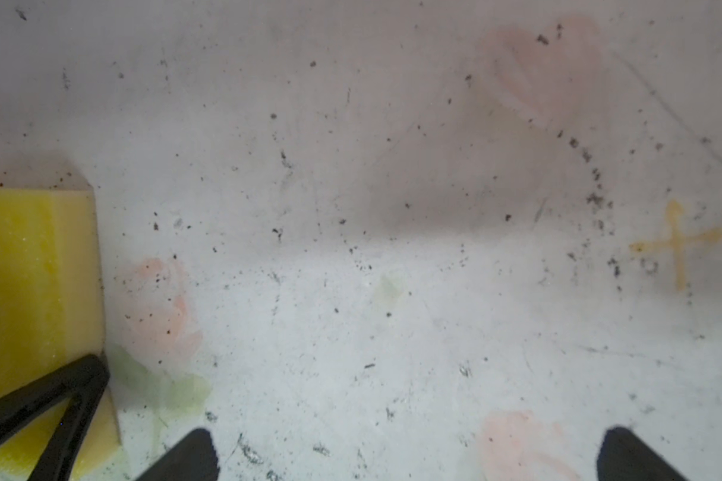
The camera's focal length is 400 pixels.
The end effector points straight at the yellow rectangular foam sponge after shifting 160mm to the left and 9mm up.
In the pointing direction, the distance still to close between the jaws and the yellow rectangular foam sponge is 70mm.
